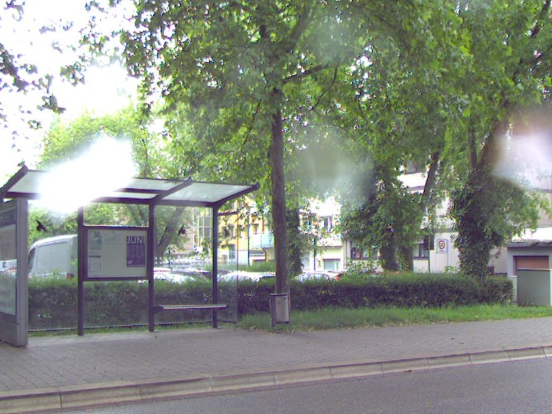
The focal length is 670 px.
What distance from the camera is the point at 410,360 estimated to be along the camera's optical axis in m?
10.7

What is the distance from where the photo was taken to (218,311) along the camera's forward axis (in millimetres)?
16506

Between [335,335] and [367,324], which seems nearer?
[335,335]

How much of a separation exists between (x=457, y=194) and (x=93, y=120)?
24.3m

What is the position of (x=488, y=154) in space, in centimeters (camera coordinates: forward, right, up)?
(2202, 658, 156)

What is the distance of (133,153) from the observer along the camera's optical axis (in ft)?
138

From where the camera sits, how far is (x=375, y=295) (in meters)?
19.5

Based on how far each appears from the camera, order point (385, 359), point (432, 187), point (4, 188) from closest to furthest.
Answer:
1. point (385, 359)
2. point (4, 188)
3. point (432, 187)

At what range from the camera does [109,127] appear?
39602 mm

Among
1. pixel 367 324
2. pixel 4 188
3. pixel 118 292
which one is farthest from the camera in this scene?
pixel 118 292

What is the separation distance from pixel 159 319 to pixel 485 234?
11.7 metres

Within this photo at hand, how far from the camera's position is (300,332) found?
1275 centimetres

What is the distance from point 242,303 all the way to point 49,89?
6.96 m

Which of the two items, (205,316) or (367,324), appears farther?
(205,316)

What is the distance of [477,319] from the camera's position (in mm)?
15644

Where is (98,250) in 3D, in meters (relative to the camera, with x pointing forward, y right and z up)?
(12.76, -3.45, -0.81)

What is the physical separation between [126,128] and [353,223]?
18.6 metres

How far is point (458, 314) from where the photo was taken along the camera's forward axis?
16.6 meters

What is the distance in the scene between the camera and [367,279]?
759 inches

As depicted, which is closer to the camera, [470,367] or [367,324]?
[470,367]

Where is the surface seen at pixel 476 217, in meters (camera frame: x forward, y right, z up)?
(22.20, 6.31, -0.37)

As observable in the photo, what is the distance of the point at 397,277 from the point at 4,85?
12.1 m

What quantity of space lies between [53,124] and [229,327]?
34.6 metres
